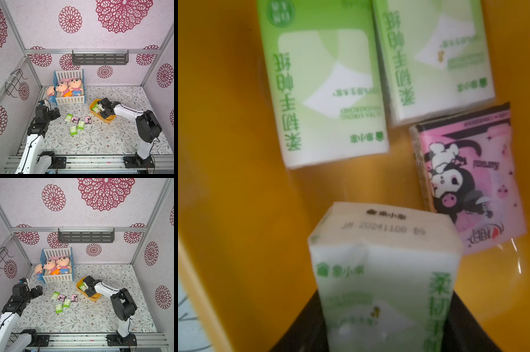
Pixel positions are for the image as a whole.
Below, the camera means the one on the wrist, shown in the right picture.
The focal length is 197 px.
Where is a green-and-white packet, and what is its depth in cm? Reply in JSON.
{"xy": [379, 268], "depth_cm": 6.0}
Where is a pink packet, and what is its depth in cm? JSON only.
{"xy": [470, 182], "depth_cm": 10.5}
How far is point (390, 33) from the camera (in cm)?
9.2
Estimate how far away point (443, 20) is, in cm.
9.4
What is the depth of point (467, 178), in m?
0.105
